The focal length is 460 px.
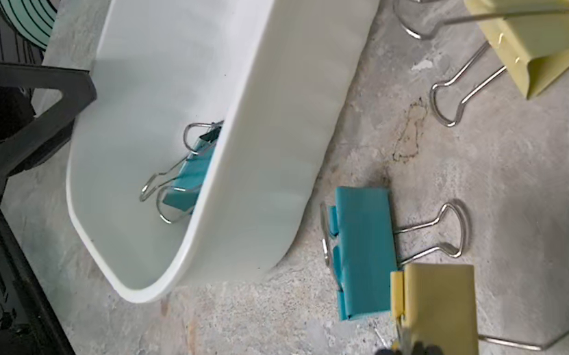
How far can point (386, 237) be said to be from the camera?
19.2cm

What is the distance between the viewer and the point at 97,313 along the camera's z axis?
42.9cm

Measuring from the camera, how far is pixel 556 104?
0.480 feet

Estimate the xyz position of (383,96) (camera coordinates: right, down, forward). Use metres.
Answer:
(0.047, -0.036, 0.211)

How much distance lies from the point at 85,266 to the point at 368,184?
34.1 cm

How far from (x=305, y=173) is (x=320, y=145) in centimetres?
1.5

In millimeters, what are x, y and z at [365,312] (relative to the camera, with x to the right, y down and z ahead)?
(33, 51, 184)

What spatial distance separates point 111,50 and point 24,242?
37.2cm

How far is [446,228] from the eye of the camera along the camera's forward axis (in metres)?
0.173

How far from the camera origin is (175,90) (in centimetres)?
32.4

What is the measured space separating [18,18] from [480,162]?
0.703 meters

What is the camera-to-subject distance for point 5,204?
69.2 centimetres

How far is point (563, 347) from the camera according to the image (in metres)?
0.132

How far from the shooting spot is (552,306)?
0.136m

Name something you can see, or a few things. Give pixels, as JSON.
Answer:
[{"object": "pale yellow clip", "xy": [440, 317]}]

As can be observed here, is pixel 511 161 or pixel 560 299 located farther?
pixel 511 161

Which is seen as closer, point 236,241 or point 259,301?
point 236,241

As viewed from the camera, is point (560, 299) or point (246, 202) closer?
point (560, 299)
